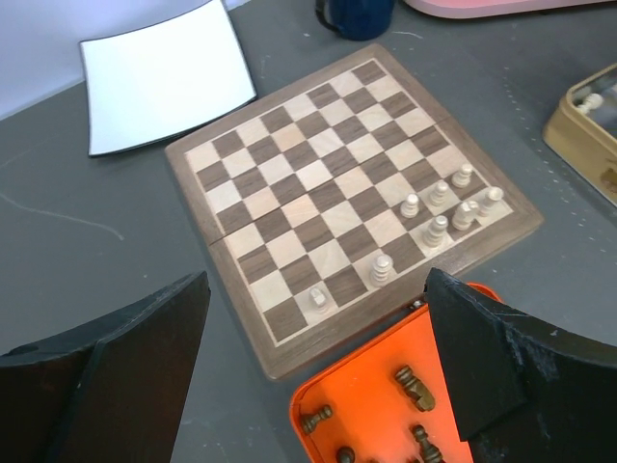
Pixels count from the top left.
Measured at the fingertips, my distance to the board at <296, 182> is twenty-five centimetres.
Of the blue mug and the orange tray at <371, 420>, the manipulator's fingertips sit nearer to the orange tray.
